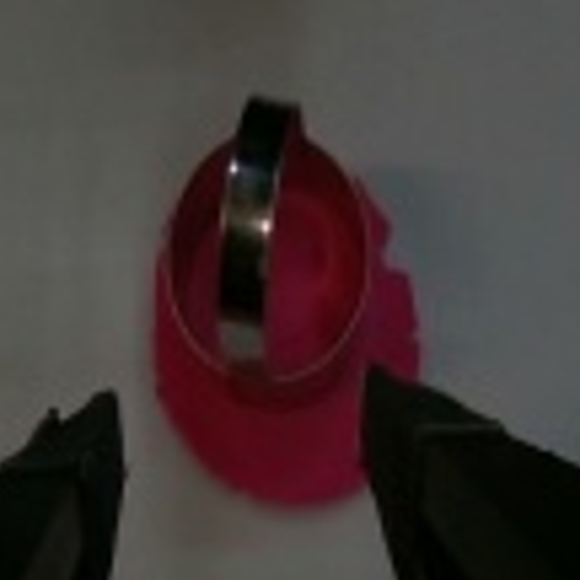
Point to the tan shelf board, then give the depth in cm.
I can't spot any tan shelf board.
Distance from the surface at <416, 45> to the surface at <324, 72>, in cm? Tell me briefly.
It comes to 3.3 cm.
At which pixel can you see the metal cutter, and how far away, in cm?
<255, 222>, 21.9 cm
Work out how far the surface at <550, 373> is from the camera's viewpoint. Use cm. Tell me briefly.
The camera is 28.0 cm from the surface at <550, 373>.
